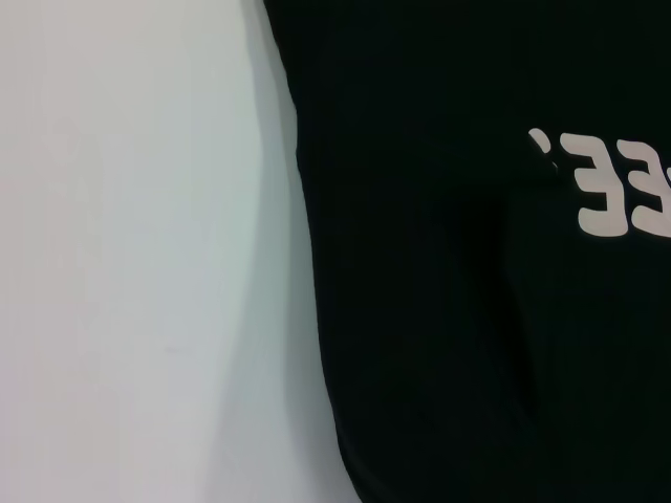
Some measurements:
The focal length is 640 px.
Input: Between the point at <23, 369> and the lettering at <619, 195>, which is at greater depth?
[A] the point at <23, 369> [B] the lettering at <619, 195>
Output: B
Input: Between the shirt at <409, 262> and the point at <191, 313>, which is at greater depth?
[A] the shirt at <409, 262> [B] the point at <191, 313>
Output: A
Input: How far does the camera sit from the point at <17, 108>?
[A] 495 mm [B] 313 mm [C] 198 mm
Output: C
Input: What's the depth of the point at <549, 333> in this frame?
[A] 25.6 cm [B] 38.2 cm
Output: A
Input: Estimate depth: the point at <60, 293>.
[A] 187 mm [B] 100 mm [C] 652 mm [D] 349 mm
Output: A
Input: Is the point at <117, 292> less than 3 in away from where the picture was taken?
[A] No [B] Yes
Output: A
